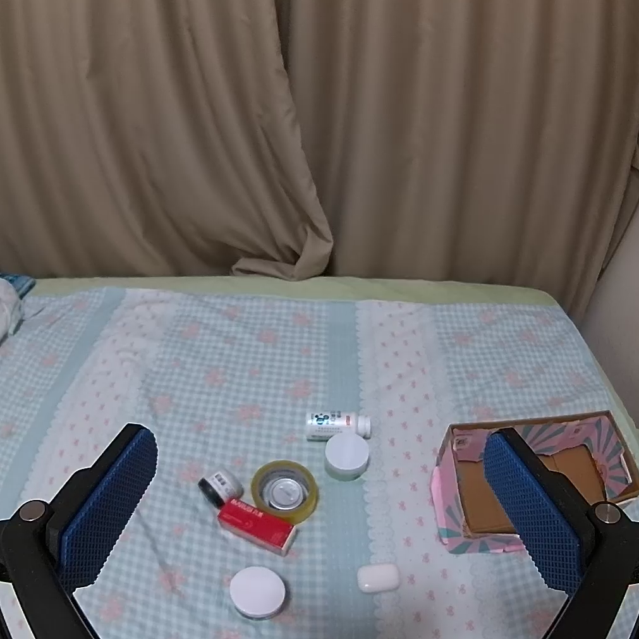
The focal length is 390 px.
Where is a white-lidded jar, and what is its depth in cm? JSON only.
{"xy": [347, 457], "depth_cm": 60.2}
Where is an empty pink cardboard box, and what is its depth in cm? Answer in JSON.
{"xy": [468, 533], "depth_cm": 41.9}
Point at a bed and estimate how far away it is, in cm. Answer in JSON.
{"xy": [208, 362], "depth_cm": 81.0}
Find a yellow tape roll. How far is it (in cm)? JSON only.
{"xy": [284, 492], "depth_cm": 54.7}
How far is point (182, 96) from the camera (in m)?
0.77
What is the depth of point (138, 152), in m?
0.88
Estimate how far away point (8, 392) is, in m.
0.68
